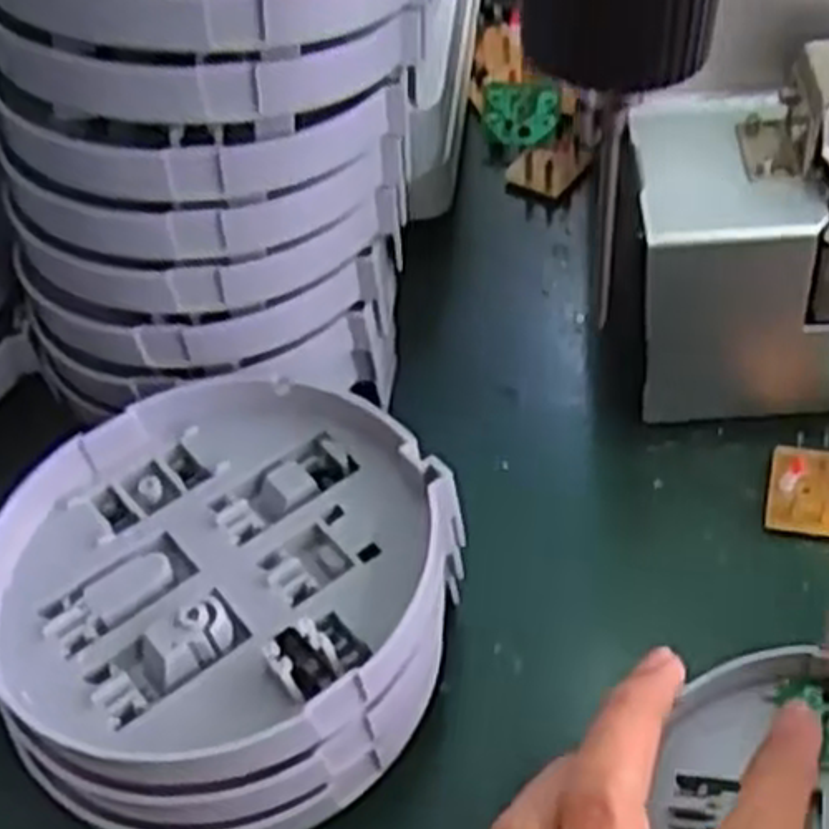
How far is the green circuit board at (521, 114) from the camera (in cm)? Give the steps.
Opposite edges: (480, 114), (562, 114)
Real span ≈ 3.1 cm
Apparent span = 562 - 480 = 82 px
Focal length ≈ 1210 px
Depth = focal length * real span / apparent span = 1210 * 3.1 / 82 = 45.7 cm
